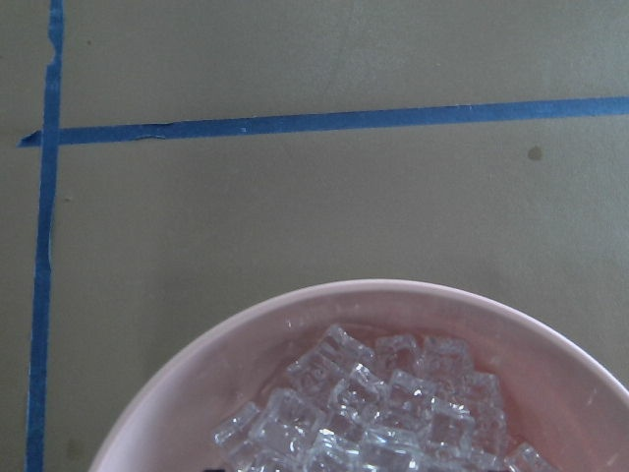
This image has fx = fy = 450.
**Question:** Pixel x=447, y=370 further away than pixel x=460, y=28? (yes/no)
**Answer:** no

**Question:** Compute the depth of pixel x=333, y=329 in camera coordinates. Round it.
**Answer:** 20 cm

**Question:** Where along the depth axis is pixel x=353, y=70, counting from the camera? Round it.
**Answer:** 26 cm

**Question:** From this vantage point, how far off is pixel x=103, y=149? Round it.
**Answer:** 27 cm

